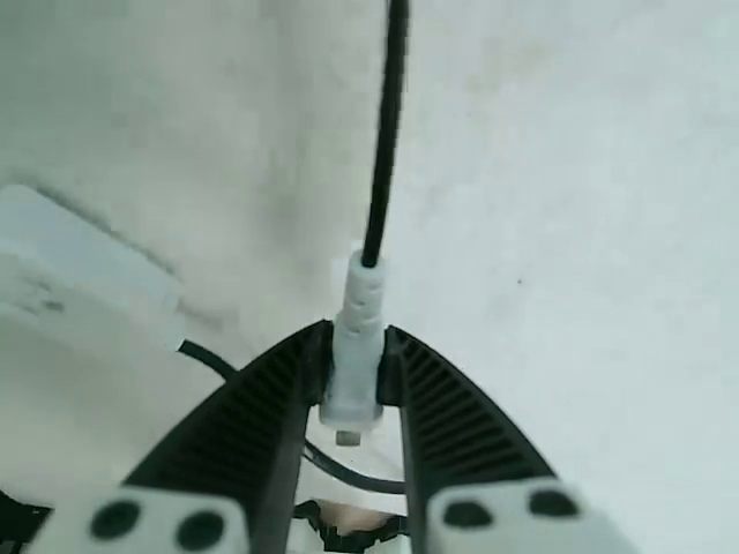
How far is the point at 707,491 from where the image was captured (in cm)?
22.3

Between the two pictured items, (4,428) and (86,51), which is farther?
(4,428)

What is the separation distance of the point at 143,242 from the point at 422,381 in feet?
0.277

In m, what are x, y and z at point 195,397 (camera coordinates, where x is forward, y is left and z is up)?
(0.189, 0.067, -0.043)

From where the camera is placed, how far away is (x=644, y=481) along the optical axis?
0.218 metres

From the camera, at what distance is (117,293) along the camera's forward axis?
13.2 centimetres

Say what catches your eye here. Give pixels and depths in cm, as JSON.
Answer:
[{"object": "white plug", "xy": [358, 294], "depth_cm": 11.7}, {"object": "flat white block", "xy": [81, 271], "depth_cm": 12.8}]

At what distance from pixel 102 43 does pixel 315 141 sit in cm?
4.6

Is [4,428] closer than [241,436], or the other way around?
[241,436]

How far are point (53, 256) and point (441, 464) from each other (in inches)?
4.05

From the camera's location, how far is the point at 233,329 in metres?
0.163

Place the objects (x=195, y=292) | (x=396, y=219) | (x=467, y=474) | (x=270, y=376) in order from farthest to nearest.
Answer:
(x=195, y=292), (x=396, y=219), (x=270, y=376), (x=467, y=474)

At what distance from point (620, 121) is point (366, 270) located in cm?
6.3

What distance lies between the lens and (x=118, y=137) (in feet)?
0.389

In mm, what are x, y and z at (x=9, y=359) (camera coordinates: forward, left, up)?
(178, 127, -28)

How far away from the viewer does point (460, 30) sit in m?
0.099

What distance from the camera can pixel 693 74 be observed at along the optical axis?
10.3cm

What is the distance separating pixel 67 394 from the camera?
190mm
